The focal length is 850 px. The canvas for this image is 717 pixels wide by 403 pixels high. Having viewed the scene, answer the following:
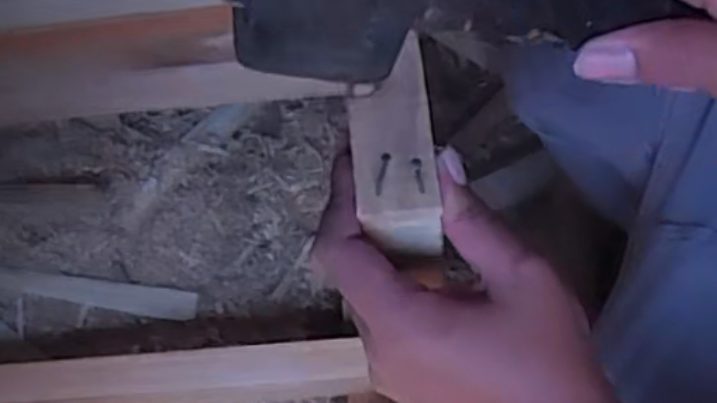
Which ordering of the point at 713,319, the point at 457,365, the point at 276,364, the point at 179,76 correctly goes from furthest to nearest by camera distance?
the point at 179,76 > the point at 276,364 > the point at 713,319 > the point at 457,365

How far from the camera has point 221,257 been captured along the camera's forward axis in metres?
0.771

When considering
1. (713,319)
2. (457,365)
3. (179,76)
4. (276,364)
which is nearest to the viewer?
(457,365)

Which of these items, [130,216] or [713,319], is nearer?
[713,319]

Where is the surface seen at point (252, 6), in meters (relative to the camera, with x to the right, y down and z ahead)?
(-0.033, -0.060, 0.261)

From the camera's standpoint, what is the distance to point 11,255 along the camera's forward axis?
0.768 meters

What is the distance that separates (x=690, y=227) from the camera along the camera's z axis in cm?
47.6

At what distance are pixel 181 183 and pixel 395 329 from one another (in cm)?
46.8

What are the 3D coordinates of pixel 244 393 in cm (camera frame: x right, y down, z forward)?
(-9.0, 15.1, 66.9)

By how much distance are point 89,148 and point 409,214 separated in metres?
0.512

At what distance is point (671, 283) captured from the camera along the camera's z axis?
0.473 m

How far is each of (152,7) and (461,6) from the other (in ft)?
1.375

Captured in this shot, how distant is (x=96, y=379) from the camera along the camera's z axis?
663 millimetres

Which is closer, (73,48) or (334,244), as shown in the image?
(334,244)

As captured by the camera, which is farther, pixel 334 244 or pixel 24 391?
pixel 24 391

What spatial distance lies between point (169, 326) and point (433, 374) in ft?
1.409

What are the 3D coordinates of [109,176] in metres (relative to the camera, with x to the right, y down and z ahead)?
(-0.234, -0.023, 0.793)

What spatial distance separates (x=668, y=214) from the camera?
490mm

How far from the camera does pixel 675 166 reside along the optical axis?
1.631 feet

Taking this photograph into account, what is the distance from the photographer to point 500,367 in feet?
1.185

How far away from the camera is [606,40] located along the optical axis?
28.5cm

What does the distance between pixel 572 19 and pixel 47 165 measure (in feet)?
2.076

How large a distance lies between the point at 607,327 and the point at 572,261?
8.94 inches
